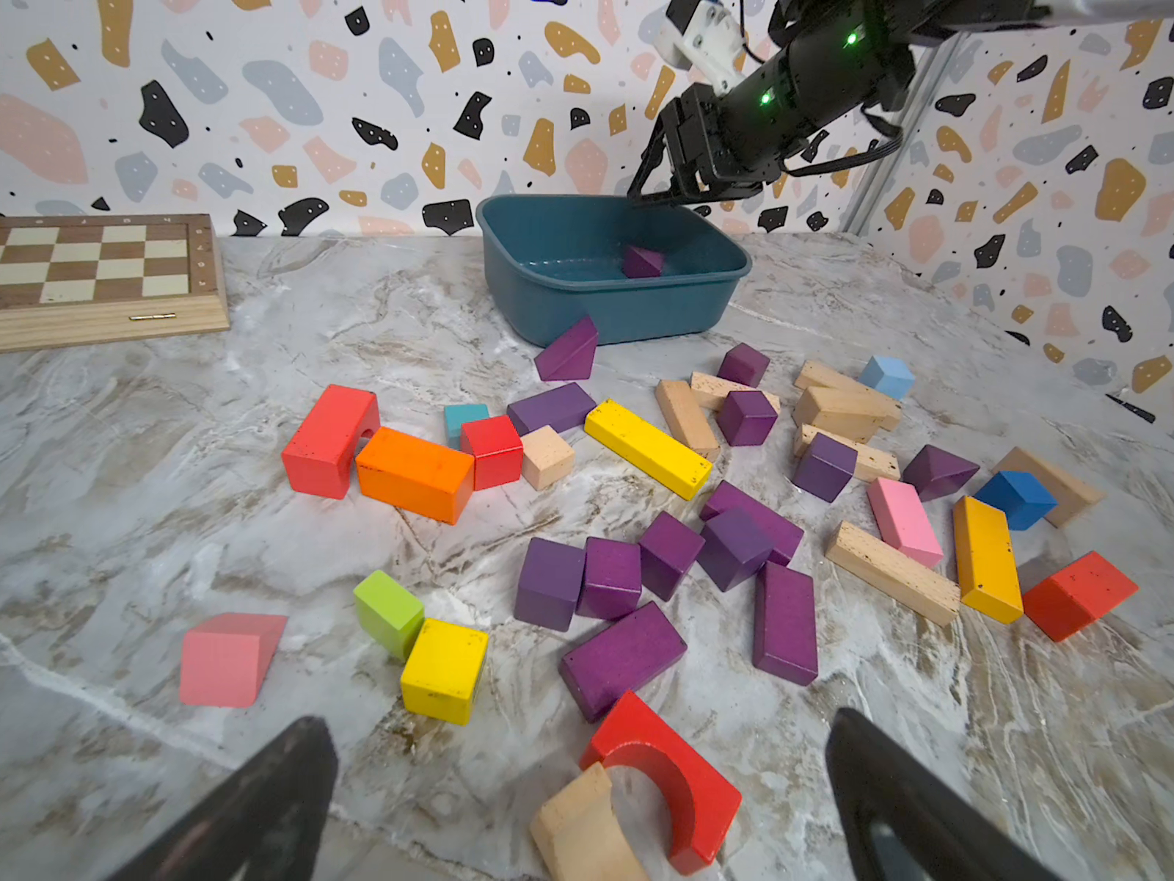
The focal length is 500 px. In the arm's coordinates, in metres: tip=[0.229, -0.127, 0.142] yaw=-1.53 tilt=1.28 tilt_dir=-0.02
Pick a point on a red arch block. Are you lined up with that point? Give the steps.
Red arch block: at (635, 741)
Going straight down, the gripper lands at: (517, 869)
Offset right in the image ≈ 0.040 m
Offset up in the image ≈ 0.034 m
Image right, in the arm's axes = (cos(yaw), sin(yaw)) = (cos(-1.53), sin(-1.53)) = (0.041, -0.999)
Image up, in the arm's axes = (-sin(yaw), cos(yaw)) = (0.999, 0.041)
Move = offset right × image right + offset up × image up = 0.040 × (0.041, -0.999) + 0.034 × (0.999, 0.041) = (0.036, -0.039) m
Target = tip + move = (0.229, -0.127) + (0.036, -0.039) = (0.265, -0.166) m
Length of the move = √(0.036² + (-0.039)²) = 0.053 m
Lined up (within 0.02 m)? 0.053 ≥ 0.02, so no
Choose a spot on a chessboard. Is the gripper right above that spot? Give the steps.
Chessboard: at (9, 270)
Going straight down, the gripper lands at: (517, 869)
Offset right in the image ≈ -0.346 m
Offset up in the image ≈ 0.266 m
Image right, in the arm's axes = (cos(yaw), sin(yaw)) = (cos(-1.53), sin(-1.53)) = (0.041, -0.999)
Image up, in the arm's axes = (-sin(yaw), cos(yaw)) = (0.999, 0.041)
Move = offset right × image right + offset up × image up = -0.346 × (0.041, -0.999) + 0.266 × (0.999, 0.041) = (0.252, 0.357) m
Target = tip + move = (0.229, -0.127) + (0.252, 0.357) = (0.481, 0.230) m
Length of the move = √(0.252² + 0.357²) = 0.437 m
Lined up (within 0.02 m)? 0.437 ≥ 0.02, so no
